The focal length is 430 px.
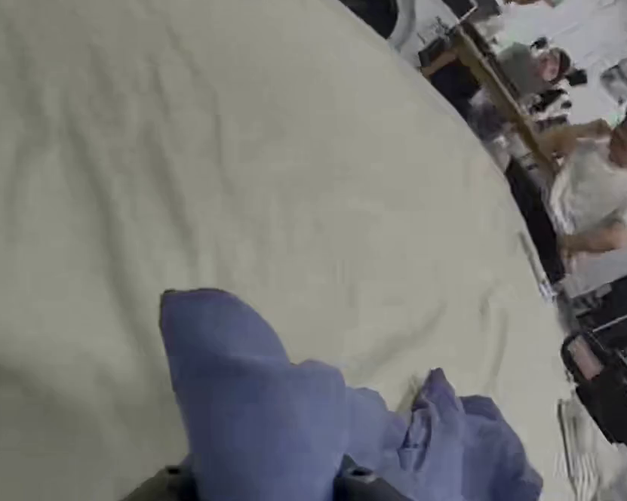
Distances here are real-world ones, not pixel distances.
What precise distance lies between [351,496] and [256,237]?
0.225 m

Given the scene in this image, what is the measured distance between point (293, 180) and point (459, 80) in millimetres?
2325

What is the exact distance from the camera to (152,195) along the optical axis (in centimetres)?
24.0

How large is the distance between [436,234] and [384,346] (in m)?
0.255

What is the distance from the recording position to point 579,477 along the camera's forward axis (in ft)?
2.238

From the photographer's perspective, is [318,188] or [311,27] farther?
[311,27]

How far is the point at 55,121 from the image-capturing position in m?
0.206

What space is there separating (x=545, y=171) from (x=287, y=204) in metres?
1.878

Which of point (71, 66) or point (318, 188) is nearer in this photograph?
point (71, 66)

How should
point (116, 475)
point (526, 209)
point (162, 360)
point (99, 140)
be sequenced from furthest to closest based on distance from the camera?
point (526, 209)
point (99, 140)
point (162, 360)
point (116, 475)

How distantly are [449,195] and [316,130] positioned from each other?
1.121ft

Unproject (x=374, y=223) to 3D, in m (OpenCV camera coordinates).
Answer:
(0.062, -0.027, 0.434)

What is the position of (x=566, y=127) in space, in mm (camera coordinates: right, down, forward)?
(1170, -559, 1728)

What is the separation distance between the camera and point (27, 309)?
6.20 inches

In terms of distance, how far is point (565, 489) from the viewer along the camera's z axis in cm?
61.3

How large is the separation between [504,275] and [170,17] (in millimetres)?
684

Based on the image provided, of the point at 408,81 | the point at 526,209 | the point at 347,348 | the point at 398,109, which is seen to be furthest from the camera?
the point at 526,209

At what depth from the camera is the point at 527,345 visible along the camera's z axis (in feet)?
2.268

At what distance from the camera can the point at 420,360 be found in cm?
39.0

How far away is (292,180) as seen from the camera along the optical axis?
358mm

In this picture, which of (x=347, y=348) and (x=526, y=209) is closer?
(x=347, y=348)

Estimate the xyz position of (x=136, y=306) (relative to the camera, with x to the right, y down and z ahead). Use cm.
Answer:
(-8.8, 2.8, 20.1)

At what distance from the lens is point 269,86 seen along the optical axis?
0.409m
